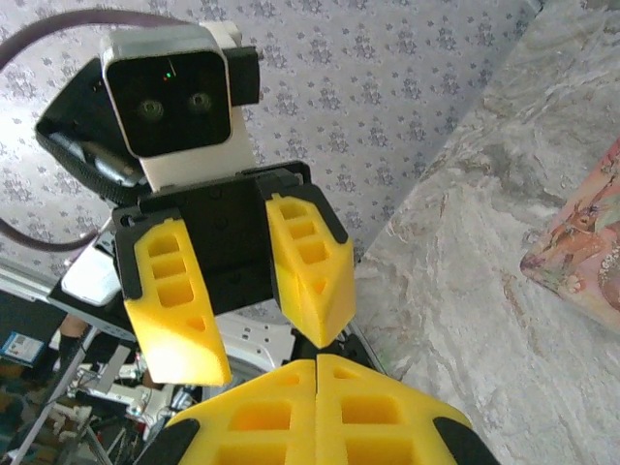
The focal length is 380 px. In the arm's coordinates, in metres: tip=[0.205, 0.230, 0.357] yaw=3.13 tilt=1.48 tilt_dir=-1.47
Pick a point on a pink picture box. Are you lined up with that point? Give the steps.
Pink picture box: at (581, 247)
Going straight down, the gripper lands: below the picture
Offset right in the picture ≈ 0.061 m
Offset up in the picture ≈ 0.203 m
Picture right, in the arm's axes = (cos(yaw), sin(yaw)) = (cos(3.13), sin(3.13)) = (-1.000, 0.012)
Picture up, in the arm's axes = (-sin(yaw), cos(yaw)) = (-0.012, -1.000)
Move = offset right * picture right + offset up * picture up = 0.061 * (-1.000, 0.012) + 0.203 * (-0.012, -1.000) = (-0.063, -0.202) m
Goal = tip + move = (0.205, 0.230) + (-0.063, -0.202) = (0.142, 0.028) m
Length of the move = sqrt((-0.063)^2 + (-0.202)^2) = 0.212 m
Lined up (within 0.02 m)? 0.212 >= 0.02, so no
